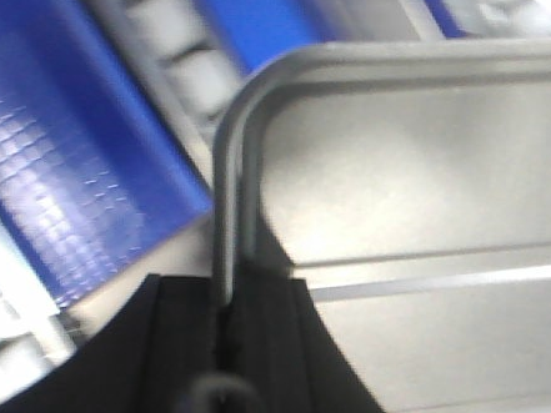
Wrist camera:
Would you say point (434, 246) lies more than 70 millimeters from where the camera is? Yes.
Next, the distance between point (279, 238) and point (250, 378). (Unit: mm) 51 millimeters.
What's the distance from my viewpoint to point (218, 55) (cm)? 30.7 centimeters.
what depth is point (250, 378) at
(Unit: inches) 3.5 inches.
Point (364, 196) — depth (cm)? 14.4 centimeters.
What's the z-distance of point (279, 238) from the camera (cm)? 13.6 centimeters.
